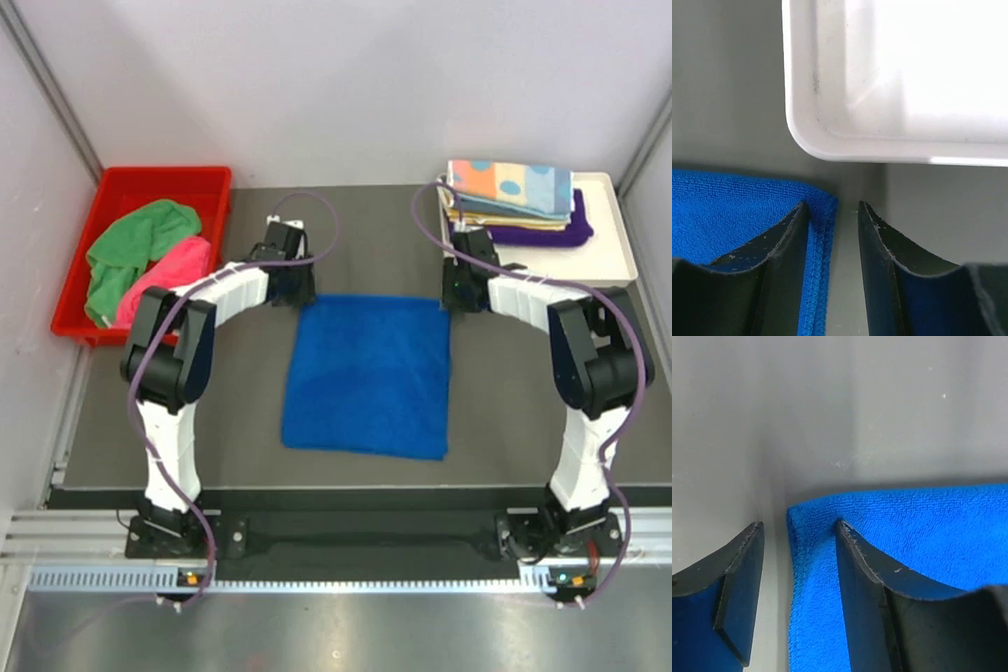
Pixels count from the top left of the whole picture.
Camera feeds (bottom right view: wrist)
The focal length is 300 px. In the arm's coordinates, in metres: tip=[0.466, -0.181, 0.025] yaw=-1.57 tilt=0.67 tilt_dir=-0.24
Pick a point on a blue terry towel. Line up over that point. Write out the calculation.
Blue terry towel: at (930, 535)
Going straight down, the gripper lands at: (798, 527)
Offset right in the image: about 0.072 m
Offset up in the image: about -0.009 m
Image right, in the arm's axes = (cos(yaw), sin(yaw)) = (cos(-1.57), sin(-1.57)) = (0.001, -1.000)
Image up, in the arm's axes = (-sin(yaw), cos(yaw)) = (1.000, 0.001)
Move = offset right * image right + offset up * image up = 0.072 * (0.001, -1.000) + (-0.009) * (1.000, 0.001) = (-0.009, -0.072) m
New position = tip + move = (0.466, -0.181) + (-0.009, -0.072) = (0.457, -0.253) m
Length of the move = sqrt((-0.009)^2 + (-0.072)^2) = 0.073 m
Already lined up (within 0.02 m)? 0.073 >= 0.02, so no
